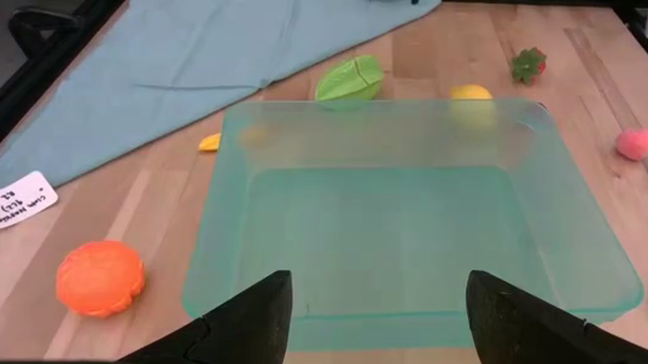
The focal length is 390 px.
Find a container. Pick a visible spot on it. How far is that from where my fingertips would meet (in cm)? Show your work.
Where the fingertips would meet: pixel (382, 289), depth: about 11.0 cm
Container: pixel (379, 197), depth: about 33.7 cm
Forward = object depth - fingertip depth = 33.7 - 11.0 = 22.7 cm
Right of the fingertips: about 1.8 cm
Down from the fingertips: about -4.0 cm
Straight-line distance = sqrt(forward^2 + right^2 + down^2) = sqrt(22.7^2 + 1.8^2 + (-4.0)^2) = 23.1 cm
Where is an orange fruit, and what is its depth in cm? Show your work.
Pixel: (99, 276)
Edges: (100, 241), (100, 316)
Size in pixels = 316 - 241 = 75 px
Actual size: about 4.9 cm
Distance from the camera = focal length * actual size / size in pixels = 390 * 4.9 / 75 = 25.5 cm
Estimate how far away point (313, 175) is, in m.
0.35
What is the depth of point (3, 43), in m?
2.01
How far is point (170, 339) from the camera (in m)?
0.07
